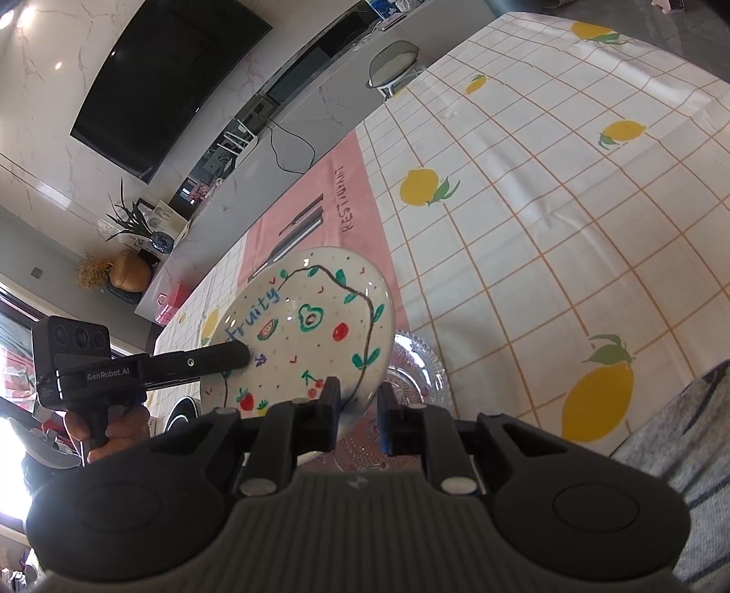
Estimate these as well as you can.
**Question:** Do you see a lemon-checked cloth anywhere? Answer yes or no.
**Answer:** Yes.

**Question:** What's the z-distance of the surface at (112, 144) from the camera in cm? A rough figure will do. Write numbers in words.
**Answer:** One hundred forty-eight centimetres.

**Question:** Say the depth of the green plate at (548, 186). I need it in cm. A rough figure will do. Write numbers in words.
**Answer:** Not in frame.

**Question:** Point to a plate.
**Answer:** (300, 329)

